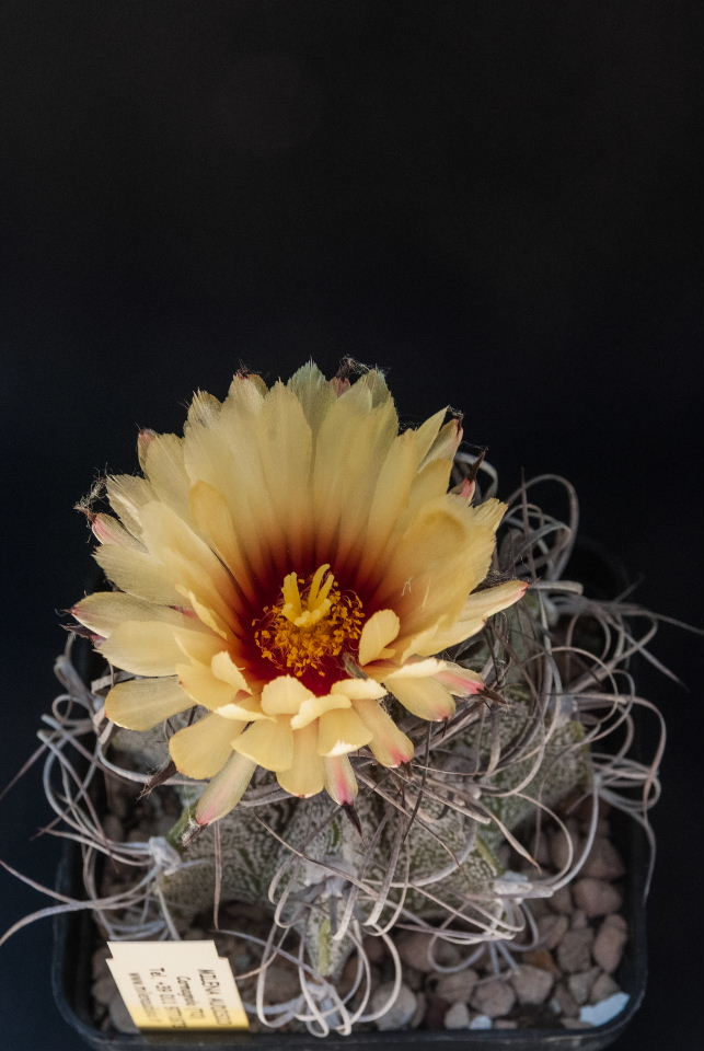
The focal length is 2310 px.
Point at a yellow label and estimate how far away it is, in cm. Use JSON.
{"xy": [176, 985], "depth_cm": 33.9}
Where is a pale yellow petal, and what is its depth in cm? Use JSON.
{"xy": [221, 535], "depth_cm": 29.7}
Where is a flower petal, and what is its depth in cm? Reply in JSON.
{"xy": [122, 611], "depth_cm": 29.7}
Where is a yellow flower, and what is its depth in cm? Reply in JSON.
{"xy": [292, 584], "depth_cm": 30.0}
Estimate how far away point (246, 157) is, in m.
0.41
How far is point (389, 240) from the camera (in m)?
0.42
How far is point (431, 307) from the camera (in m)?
0.43
